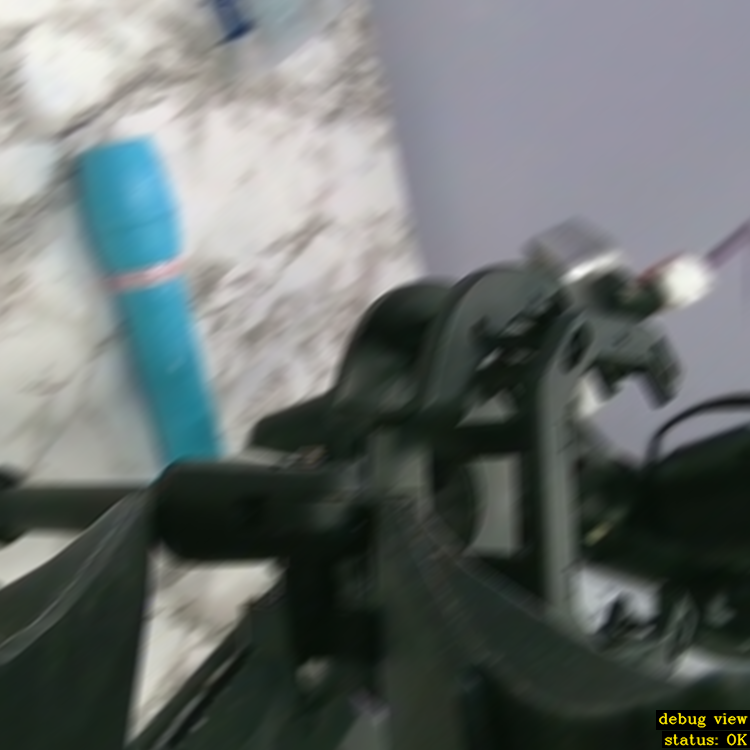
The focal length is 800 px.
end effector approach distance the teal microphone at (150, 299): 0.227 m
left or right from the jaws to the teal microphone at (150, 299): left
